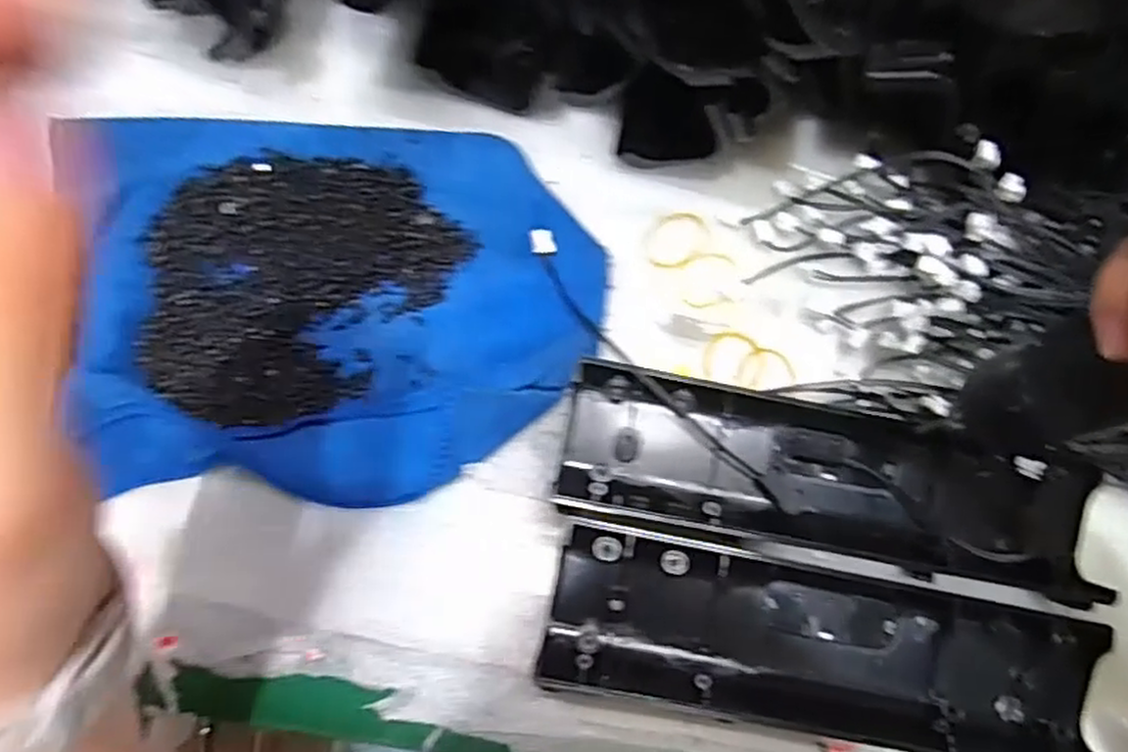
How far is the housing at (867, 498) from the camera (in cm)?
33.2
